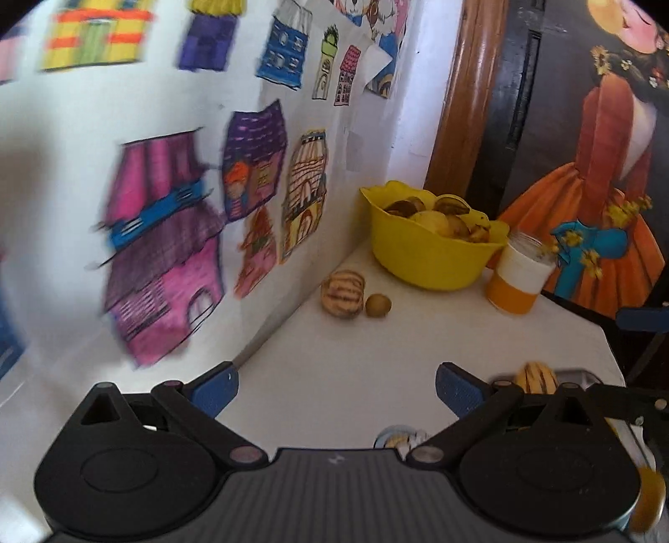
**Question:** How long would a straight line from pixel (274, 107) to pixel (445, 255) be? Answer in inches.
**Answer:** 10.0

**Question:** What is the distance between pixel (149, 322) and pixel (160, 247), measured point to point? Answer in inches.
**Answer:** 1.5

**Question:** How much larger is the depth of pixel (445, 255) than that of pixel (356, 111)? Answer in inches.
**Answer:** 2.2

